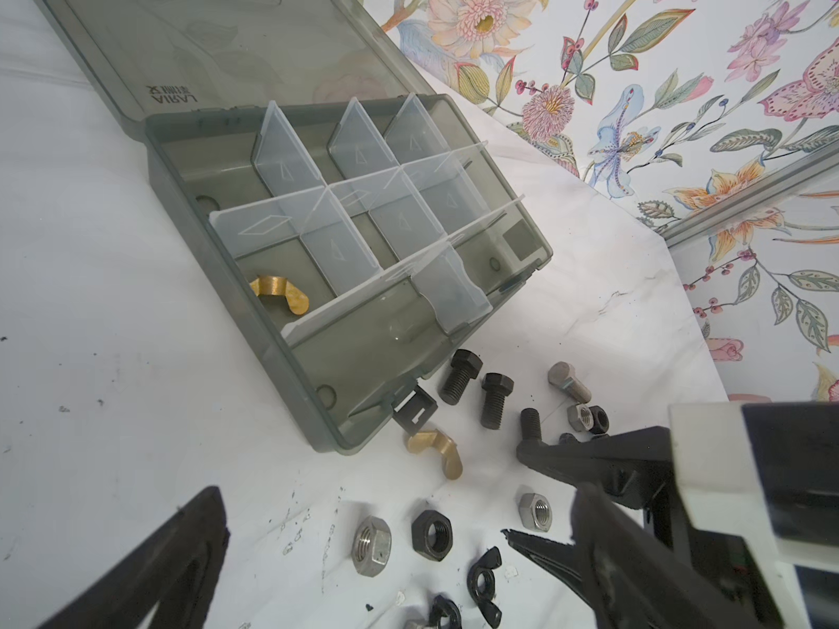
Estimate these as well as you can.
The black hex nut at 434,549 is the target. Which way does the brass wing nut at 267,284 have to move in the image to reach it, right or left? right
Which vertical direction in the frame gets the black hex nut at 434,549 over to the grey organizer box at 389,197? up
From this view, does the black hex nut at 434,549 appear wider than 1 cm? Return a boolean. true
